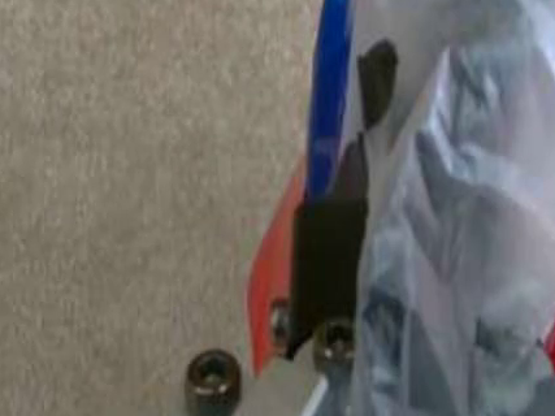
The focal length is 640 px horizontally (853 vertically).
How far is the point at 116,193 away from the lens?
42.8 cm

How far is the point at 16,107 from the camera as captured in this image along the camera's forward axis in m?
0.420

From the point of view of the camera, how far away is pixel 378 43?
0.140 metres

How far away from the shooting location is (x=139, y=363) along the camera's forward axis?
40.2 cm

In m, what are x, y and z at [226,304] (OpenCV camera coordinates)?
(-0.033, 0.049, 0.434)

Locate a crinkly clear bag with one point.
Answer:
(533,109)

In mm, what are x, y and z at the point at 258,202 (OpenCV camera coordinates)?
(-13, -3, 465)

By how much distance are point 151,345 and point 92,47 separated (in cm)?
16.3

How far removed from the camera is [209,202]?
451 millimetres

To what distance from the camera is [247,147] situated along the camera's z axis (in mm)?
476

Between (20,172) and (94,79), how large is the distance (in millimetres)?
71

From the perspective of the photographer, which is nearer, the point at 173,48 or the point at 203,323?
the point at 203,323

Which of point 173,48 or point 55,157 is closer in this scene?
point 55,157

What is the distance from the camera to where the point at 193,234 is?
440mm

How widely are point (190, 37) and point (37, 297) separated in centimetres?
18.4

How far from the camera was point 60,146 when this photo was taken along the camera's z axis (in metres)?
0.423

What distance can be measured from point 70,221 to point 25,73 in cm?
8.3
